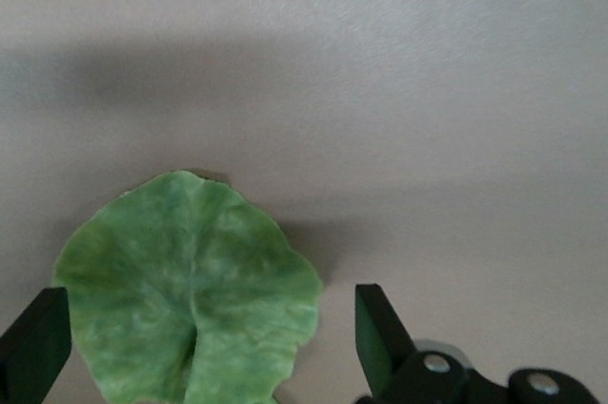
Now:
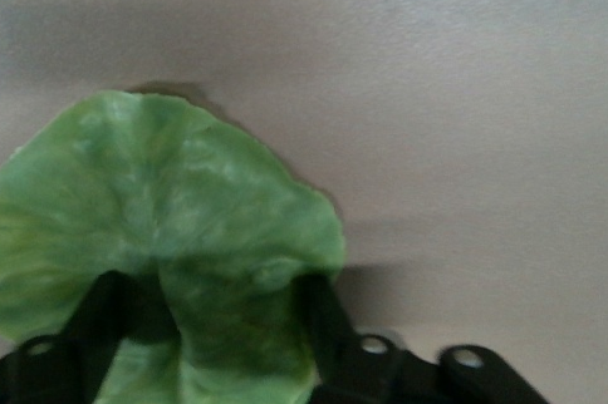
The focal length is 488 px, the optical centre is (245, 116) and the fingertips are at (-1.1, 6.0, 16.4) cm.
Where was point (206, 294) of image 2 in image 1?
[221, 313]
